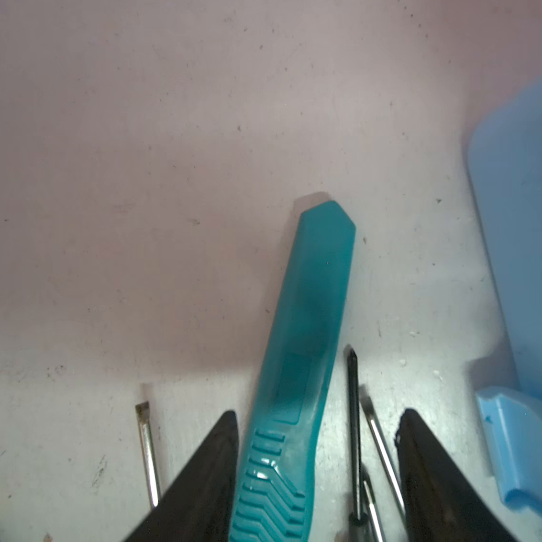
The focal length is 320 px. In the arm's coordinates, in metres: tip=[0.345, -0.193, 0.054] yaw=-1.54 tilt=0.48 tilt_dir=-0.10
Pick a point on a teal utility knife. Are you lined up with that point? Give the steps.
Teal utility knife: pixel (300, 356)
Where the gripper would land: (307, 390)
Gap right in the image: about -0.003 m
Gap up in the image: about 0.012 m
Image right, in the arm's axes = (cos(yaw), sin(yaw)) = (cos(-1.54), sin(-1.54)) = (0.031, -1.000)
Image up, in the arm's axes = (-sin(yaw), cos(yaw)) = (1.000, 0.031)
Move = gap right * image right + gap up * image up = -0.003 * (0.031, -1.000) + 0.012 * (1.000, 0.031) = (0.012, 0.003) m
Goal = tip + move = (0.345, -0.193) + (0.012, 0.003) = (0.357, -0.190) m
Distance to move = sqrt(0.012^2 + 0.003^2) = 0.012 m
Lined up (within 0.02 m)? 0.012 < 0.02, so yes
